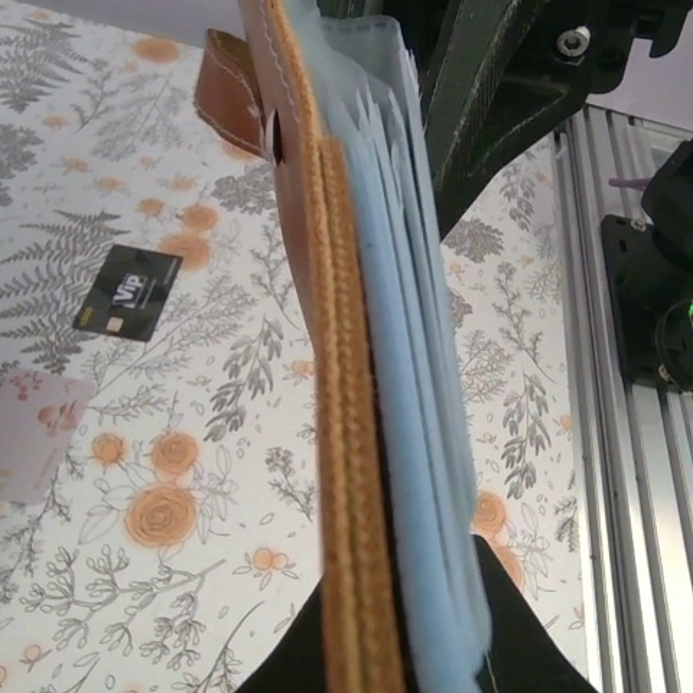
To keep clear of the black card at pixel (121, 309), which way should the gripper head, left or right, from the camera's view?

Right.

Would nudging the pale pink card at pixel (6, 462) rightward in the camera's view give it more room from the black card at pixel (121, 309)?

No.

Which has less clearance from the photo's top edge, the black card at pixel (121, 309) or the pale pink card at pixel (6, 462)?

The black card.

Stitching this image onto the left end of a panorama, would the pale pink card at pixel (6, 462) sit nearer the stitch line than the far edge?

No.

